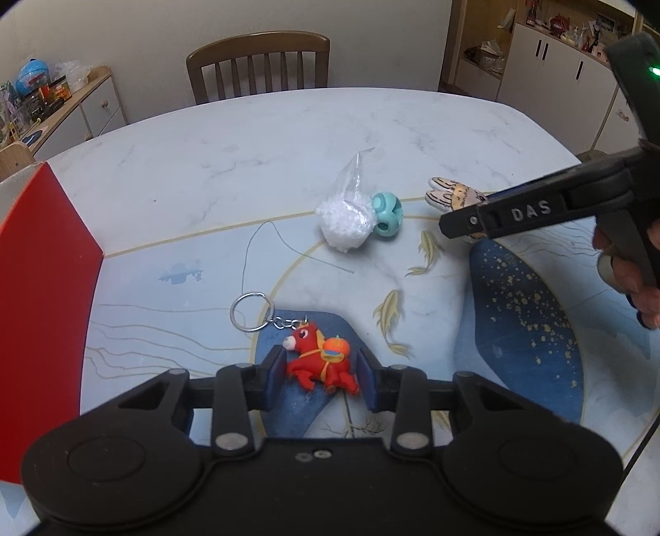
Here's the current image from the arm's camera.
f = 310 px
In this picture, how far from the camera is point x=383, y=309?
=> 7.9 inches
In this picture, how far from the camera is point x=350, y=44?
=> 34.1 inches
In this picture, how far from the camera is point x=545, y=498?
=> 1.4 inches
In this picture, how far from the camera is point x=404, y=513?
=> 1.6 inches
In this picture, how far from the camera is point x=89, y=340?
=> 7.0 inches
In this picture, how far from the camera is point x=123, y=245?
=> 9.2 inches
